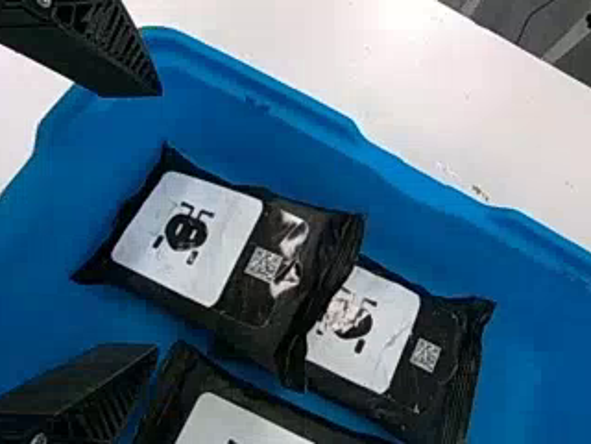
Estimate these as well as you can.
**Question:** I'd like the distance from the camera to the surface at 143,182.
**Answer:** I'd estimate 22.8 cm.

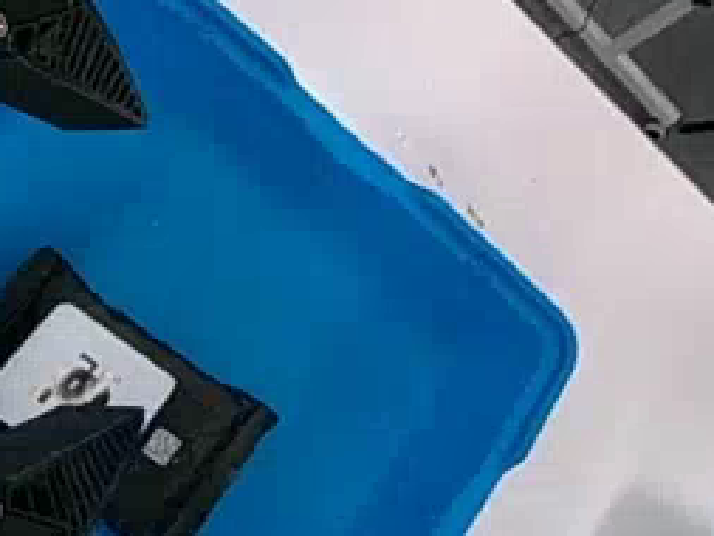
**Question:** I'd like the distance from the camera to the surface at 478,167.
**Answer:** I'd estimate 39.6 cm.

